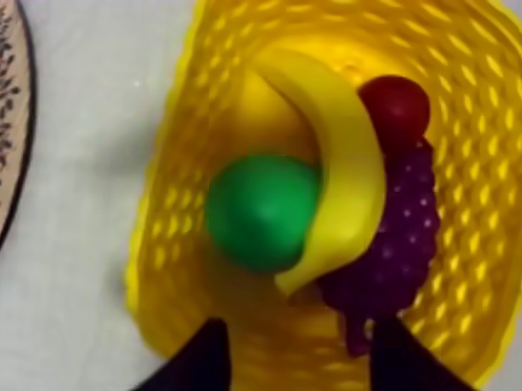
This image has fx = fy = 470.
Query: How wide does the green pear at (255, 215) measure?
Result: 5.6 cm
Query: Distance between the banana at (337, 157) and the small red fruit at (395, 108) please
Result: 5.3 cm
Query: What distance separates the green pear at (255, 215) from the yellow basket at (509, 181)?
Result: 13.4 cm
